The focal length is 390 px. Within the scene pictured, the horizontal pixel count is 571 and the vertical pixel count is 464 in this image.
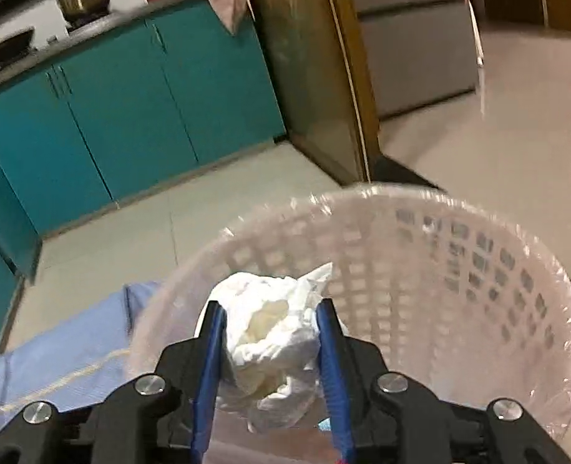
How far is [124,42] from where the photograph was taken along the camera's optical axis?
1.278m

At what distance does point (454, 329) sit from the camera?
0.976ft

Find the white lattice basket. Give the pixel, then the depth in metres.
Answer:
(497,260), 0.242 metres

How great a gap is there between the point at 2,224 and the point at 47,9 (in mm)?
1101

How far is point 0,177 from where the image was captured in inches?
50.86

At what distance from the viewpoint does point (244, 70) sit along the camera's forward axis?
149.6 cm

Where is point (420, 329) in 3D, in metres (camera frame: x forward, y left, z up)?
(0.336, -0.126, -0.091)

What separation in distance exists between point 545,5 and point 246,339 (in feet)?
14.085

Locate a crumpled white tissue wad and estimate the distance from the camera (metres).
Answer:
(273, 341), 0.111 metres

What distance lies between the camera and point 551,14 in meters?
2.672

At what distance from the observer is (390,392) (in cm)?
7.6

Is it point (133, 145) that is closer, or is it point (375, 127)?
point (375, 127)

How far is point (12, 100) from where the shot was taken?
121.1 centimetres

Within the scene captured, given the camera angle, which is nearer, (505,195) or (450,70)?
(505,195)

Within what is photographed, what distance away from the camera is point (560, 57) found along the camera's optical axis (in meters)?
1.998

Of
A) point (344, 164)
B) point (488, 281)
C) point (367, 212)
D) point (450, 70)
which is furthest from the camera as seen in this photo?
point (450, 70)

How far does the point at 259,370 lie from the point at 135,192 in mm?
1636

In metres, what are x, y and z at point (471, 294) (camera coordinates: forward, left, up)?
(0.274, -0.146, -0.050)

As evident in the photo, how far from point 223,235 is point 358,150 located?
817 mm
